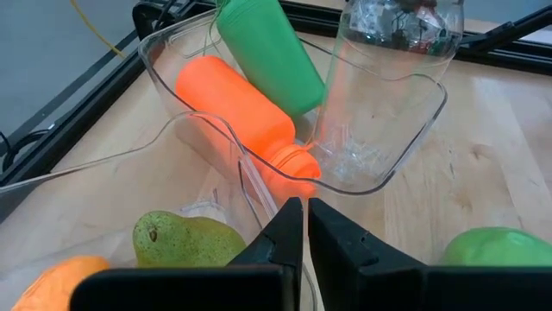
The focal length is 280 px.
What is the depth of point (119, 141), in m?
0.33
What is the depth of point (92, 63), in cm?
183.9
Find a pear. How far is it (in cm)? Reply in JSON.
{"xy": [178, 242], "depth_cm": 16.2}
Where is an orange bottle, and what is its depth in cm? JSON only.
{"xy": [217, 92], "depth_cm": 27.8}
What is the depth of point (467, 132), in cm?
36.4
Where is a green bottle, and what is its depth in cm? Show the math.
Pixel: (255, 29)
Endpoints: (241, 68), (296, 36)
Span in pixels = √((296 − 241)² + (68 − 36)²) = 64 px
Physical span ≈ 6.6 cm
Distance = focal length × physical span / span in pixels = 280 × 6.6 / 64 = 28.9 cm
